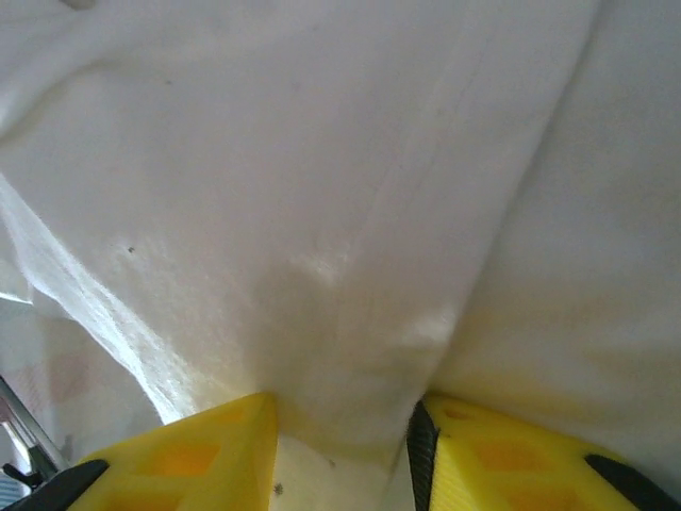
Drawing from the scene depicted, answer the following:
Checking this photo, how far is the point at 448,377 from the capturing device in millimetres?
95

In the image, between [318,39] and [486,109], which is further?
[318,39]

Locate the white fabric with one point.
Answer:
(319,192)

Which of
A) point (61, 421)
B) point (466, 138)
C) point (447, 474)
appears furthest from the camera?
point (61, 421)

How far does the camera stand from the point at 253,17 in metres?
0.116

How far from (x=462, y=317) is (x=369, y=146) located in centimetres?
4.5

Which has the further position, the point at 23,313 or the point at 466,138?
the point at 23,313

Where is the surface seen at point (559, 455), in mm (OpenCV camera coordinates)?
(34, 30, 63)

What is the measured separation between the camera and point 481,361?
0.090 metres

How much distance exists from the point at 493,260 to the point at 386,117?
0.040m

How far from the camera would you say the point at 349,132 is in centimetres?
10.1

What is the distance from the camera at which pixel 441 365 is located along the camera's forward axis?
9.5cm

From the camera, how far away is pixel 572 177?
0.078 meters

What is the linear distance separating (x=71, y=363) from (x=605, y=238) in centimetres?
37.0

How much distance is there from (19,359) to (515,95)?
1.890 ft

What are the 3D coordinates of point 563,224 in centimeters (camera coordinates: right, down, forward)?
(4.4, -0.6, 8.0)

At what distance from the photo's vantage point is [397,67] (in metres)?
0.093

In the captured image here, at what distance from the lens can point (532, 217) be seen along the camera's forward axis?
83 millimetres
